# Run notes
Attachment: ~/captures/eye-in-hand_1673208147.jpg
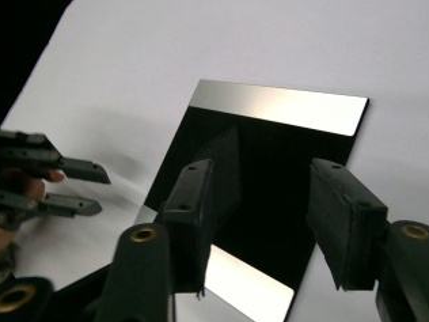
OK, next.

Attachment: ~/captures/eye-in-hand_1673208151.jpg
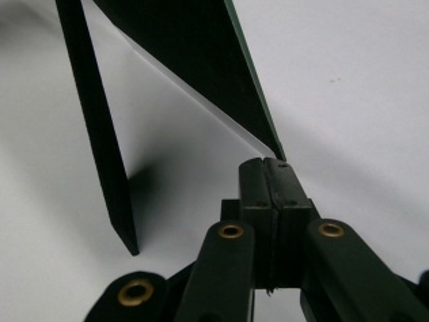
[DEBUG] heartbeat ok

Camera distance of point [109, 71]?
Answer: 23.1 cm
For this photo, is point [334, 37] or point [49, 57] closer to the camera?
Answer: Point [334, 37]
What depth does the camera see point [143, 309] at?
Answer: 5.3 cm
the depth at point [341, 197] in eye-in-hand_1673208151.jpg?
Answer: 15.7 cm
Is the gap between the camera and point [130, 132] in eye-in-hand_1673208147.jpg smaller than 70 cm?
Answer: Yes
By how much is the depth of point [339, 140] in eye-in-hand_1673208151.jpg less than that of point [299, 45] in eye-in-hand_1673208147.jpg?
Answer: 6.3 cm
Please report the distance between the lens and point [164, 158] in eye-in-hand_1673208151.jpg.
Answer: 18.5 cm
